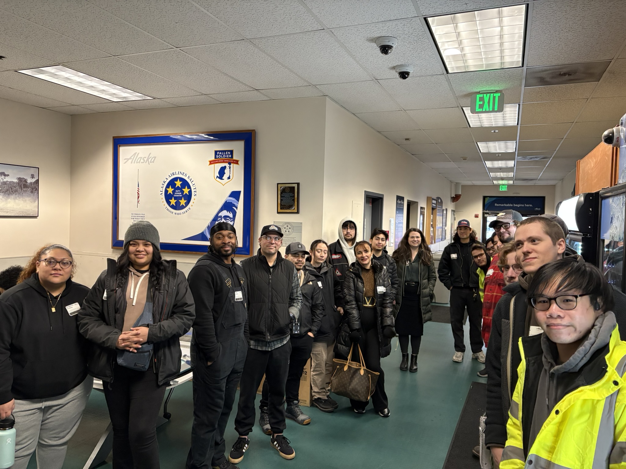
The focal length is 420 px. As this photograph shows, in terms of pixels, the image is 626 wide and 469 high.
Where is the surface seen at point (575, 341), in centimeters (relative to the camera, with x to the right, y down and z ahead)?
(79, 32, 128)

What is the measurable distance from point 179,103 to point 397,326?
3685 millimetres

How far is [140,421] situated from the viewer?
215 centimetres

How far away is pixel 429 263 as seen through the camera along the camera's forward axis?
4.80 metres

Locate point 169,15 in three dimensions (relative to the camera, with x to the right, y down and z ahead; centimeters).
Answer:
(-95, -146, 281)

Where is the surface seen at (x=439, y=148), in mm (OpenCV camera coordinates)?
(2423, -1646, 8086)

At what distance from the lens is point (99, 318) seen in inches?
87.7

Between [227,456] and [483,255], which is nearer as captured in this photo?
[227,456]

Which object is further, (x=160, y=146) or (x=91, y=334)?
(x=160, y=146)

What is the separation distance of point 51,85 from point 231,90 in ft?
6.30

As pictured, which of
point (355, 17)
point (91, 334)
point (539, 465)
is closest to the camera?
point (539, 465)

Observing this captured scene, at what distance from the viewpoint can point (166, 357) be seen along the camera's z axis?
7.43 ft

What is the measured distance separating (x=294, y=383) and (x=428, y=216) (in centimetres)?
848

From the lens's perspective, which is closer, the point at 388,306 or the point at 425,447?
the point at 425,447

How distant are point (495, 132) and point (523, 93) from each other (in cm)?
218

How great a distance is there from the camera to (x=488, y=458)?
1692mm

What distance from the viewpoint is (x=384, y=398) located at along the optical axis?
3592mm

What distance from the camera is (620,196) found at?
5.16 ft

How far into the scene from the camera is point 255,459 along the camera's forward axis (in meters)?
2.85

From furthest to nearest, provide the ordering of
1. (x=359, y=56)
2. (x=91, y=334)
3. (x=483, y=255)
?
(x=483, y=255) > (x=359, y=56) > (x=91, y=334)

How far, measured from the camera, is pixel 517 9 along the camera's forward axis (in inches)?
105

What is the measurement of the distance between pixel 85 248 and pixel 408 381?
15.4 feet

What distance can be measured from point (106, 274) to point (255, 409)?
1570 mm
